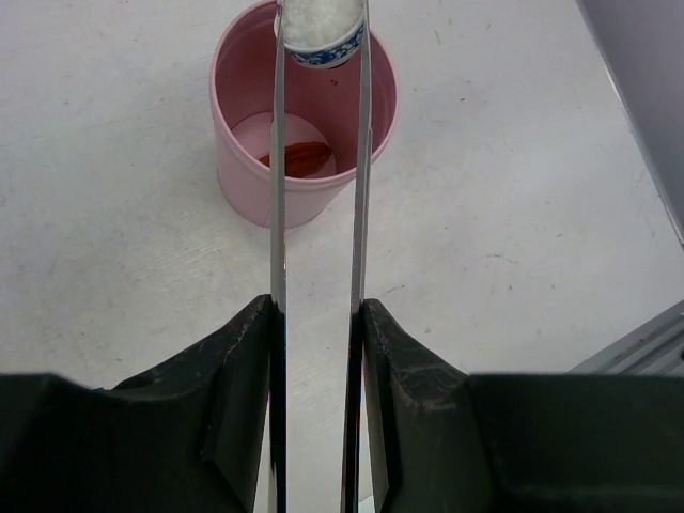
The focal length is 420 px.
Question: Depth of the surface at (84, 267) from the viewer? I need it in centimetres.
Answer: approximately 33.1 cm

Question: Work out how far the surface at (19, 321) is from the camera's viewpoint. I need it in centimetres.
Answer: approximately 31.7 cm

Question: Do you think the surface at (233, 338) or the surface at (131, 43) is closer to the camera?
Answer: the surface at (233, 338)

Question: Next, the distance between the surface at (233, 338) and the surface at (84, 267). I need it in centimetres.
Answer: approximately 28.5 cm

Question: Estimate the camera's range to the surface at (521, 18). I need it in centimetres.
Answer: approximately 45.2 cm

Question: Find the distance between the surface at (58, 245) and the camera. I need it in centimetres.
Answer: approximately 32.7 cm

